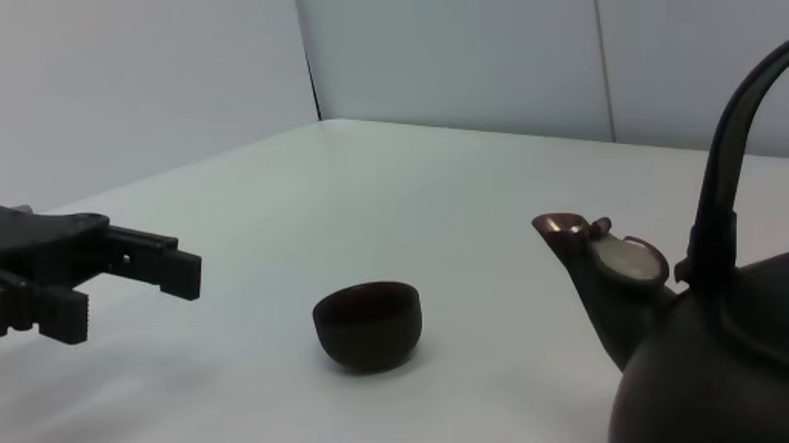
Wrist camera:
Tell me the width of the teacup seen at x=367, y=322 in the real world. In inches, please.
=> 1.9 in
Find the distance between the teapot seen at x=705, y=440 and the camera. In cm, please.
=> 20.6 cm
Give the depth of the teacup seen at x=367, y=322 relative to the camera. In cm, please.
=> 42.3 cm
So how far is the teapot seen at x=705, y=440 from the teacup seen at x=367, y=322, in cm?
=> 22.6 cm
